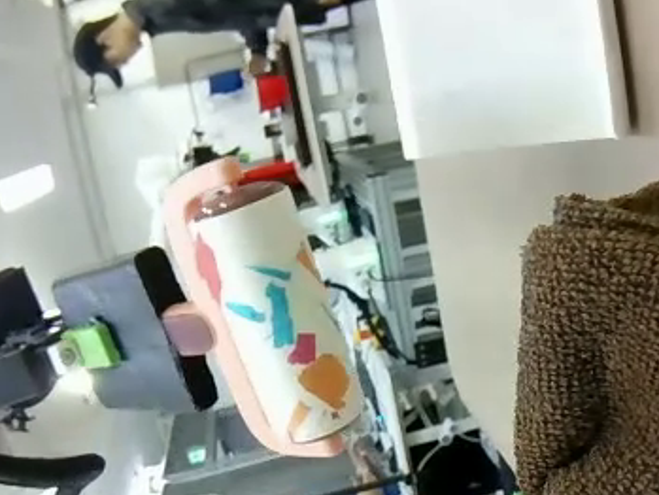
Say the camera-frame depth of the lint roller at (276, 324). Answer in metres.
Close to 0.26 m.

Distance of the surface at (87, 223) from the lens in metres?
The depth is 5.26 m.

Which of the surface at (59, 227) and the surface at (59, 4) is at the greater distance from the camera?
I'd go with the surface at (59, 4).

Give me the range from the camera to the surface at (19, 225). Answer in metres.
Roughly 3.90 m.

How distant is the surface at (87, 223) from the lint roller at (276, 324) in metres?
I get 5.35 m.

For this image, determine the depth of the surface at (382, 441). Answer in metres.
Somewhere near 2.57 m.

